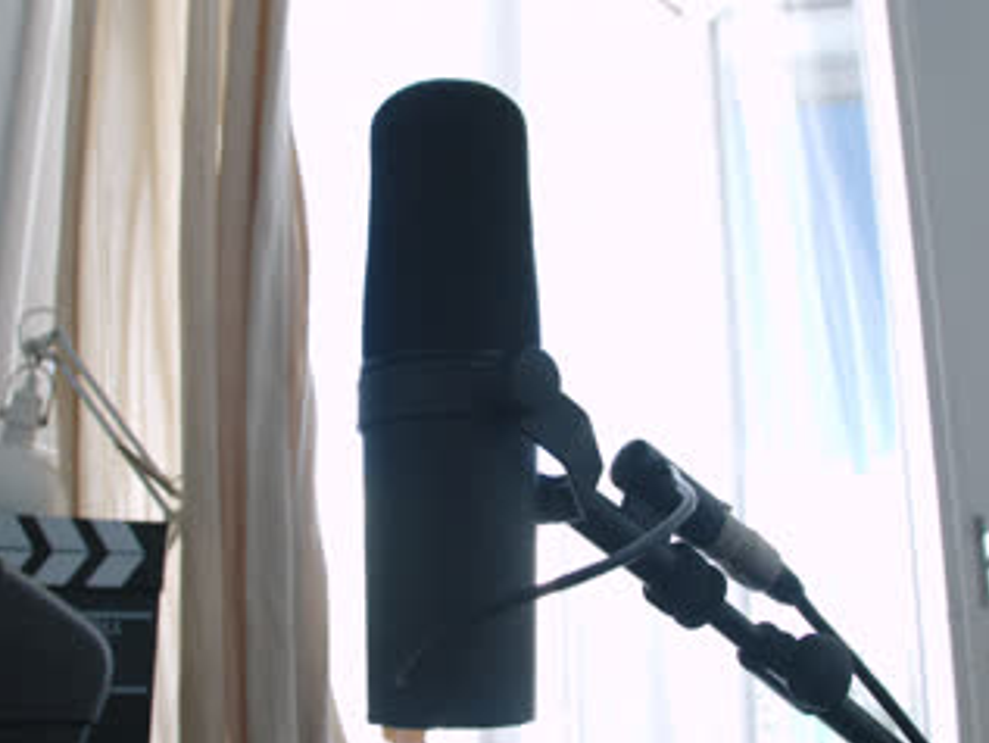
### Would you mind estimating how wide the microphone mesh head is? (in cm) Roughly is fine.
5 cm

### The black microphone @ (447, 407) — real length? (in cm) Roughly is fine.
19 cm

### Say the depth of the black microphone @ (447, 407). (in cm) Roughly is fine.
37 cm

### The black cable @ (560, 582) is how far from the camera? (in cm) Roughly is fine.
36 cm

